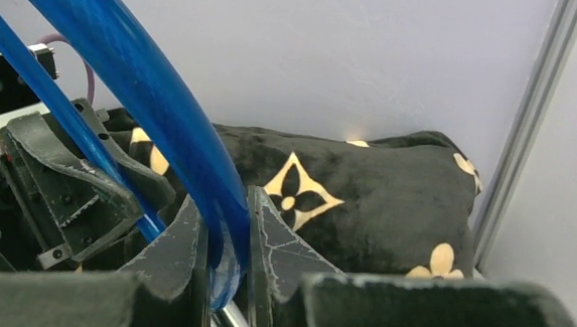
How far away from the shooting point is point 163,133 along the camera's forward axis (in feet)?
0.297

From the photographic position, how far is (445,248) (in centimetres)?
64.1

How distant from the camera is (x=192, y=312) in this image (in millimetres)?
70

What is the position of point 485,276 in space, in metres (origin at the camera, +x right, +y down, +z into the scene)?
(0.395, 0.227, 0.941)

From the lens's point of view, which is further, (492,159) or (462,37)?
(492,159)

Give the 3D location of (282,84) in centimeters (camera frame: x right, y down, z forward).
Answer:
(-1.2, -13.2, 71.8)

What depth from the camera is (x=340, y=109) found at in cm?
75.9

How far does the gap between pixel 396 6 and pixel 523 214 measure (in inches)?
17.78

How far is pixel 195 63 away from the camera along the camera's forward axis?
67.4 cm

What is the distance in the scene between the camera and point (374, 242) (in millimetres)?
606

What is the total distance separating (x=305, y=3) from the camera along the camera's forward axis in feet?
2.186

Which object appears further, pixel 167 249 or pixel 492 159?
pixel 492 159

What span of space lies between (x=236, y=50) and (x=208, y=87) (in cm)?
7.3

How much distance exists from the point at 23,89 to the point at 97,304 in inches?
11.98

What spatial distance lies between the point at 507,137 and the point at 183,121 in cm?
86.7

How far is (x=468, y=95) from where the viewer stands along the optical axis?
794mm

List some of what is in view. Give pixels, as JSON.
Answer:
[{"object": "blue cable", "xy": [114, 43]}]

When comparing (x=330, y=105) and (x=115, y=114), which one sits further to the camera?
(x=330, y=105)
